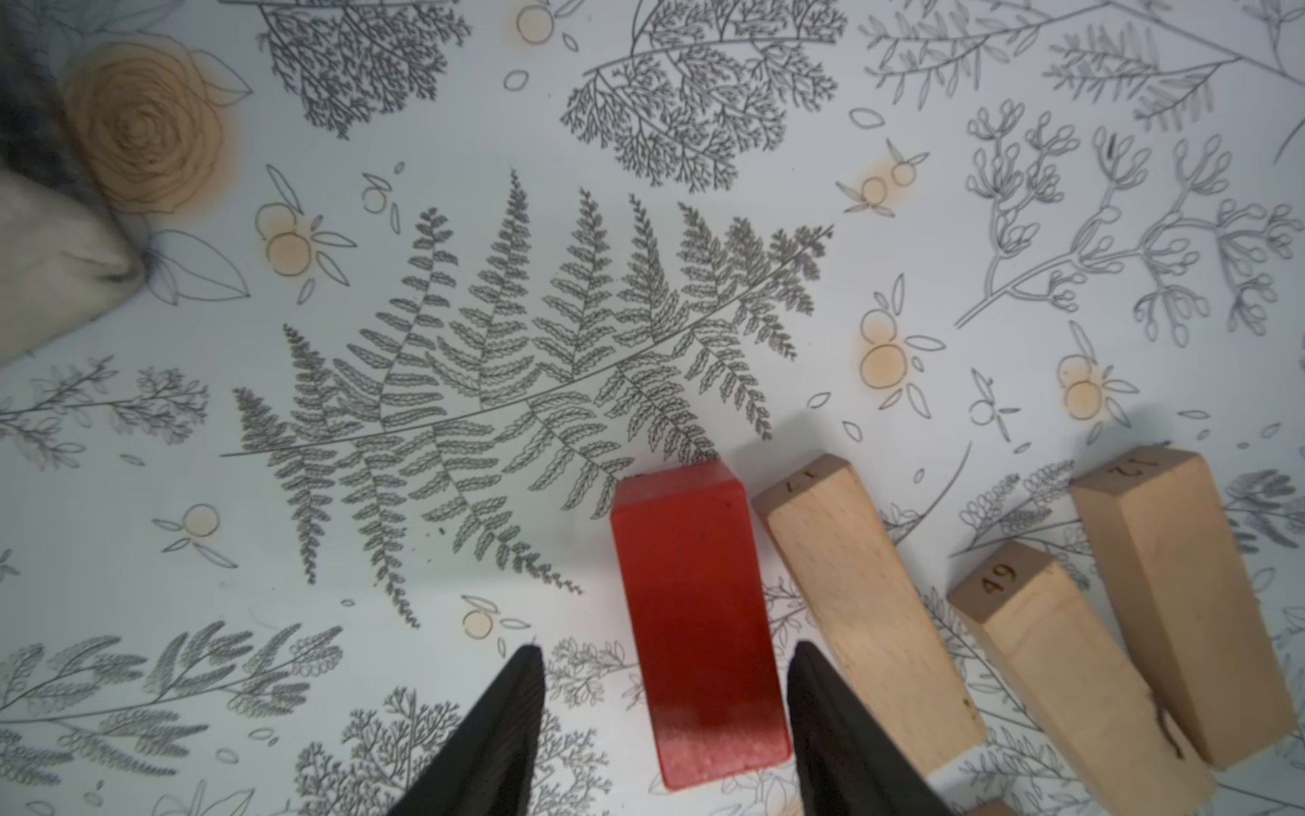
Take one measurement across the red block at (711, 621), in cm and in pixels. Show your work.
Real size ~ 2.8 cm
Edge pixels: (635, 637), (766, 611)
Apparent size = sqrt((766 - 635)**2 + (637 - 611)**2) = 134 px
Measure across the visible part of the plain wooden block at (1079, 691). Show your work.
Real size ~ 2.7 cm
Edge pixels: (1036, 723), (1126, 657)
Apparent size = sqrt((1126 - 1036)**2 + (723 - 657)**2) = 112 px
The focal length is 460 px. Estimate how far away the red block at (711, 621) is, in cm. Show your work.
Depth = focal length * real size / apparent size = 460 * 2.8 / 134 = 9.6 cm
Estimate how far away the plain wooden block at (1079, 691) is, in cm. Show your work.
Depth = focal length * real size / apparent size = 460 * 2.7 / 112 = 11.1 cm
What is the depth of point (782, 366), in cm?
12.3
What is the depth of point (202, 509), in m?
0.116
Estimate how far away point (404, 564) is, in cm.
12.0
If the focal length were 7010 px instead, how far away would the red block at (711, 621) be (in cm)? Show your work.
Depth = focal length * real size / apparent size = 7010 * 2.8 / 134 = 146.5 cm
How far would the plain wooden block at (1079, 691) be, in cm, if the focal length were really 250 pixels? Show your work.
Depth = focal length * real size / apparent size = 250 * 2.7 / 112 = 6.0 cm
